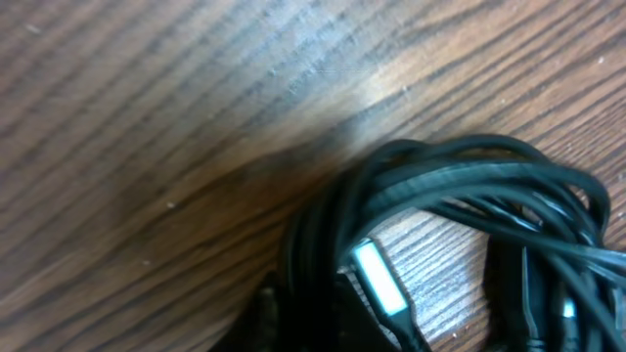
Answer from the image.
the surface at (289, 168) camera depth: 98 mm.
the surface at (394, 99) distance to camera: 99 mm.
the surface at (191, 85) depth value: 91 mm.
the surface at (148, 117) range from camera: 91 mm.
